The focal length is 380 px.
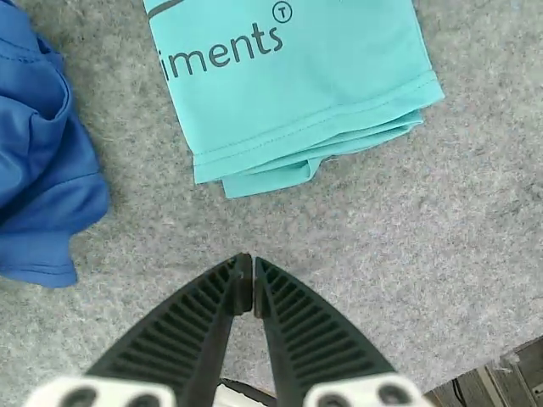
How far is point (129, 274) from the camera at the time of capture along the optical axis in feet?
0.861

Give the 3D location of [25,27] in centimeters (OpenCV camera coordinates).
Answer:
(-14.5, -10.1, 21.7)

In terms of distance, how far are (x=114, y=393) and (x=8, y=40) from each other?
0.225 meters

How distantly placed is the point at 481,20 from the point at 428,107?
0.061m

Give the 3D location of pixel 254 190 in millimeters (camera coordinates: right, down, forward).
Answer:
(-15, -9, 238)

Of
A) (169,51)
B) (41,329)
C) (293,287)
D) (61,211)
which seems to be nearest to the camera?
(293,287)

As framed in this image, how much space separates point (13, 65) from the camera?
213 mm

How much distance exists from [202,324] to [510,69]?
25.4 cm

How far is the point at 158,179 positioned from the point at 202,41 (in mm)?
90

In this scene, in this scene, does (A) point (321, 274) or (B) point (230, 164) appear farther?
(A) point (321, 274)

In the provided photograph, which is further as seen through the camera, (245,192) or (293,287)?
(245,192)

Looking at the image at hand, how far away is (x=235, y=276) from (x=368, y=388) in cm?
5.9

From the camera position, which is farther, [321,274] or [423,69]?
[321,274]

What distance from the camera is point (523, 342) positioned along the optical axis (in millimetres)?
287

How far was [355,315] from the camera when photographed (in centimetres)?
27.7

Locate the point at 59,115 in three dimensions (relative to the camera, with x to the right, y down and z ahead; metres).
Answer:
(-0.126, -0.051, 0.220)

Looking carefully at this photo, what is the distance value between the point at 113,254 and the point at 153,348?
190 mm

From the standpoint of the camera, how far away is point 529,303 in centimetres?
28.1

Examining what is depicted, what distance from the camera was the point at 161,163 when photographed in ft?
0.815

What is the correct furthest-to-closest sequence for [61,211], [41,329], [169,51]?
[41,329] → [61,211] → [169,51]

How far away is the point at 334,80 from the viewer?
0.220 meters

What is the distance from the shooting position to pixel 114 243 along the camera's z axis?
25.8cm

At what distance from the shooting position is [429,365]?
288mm
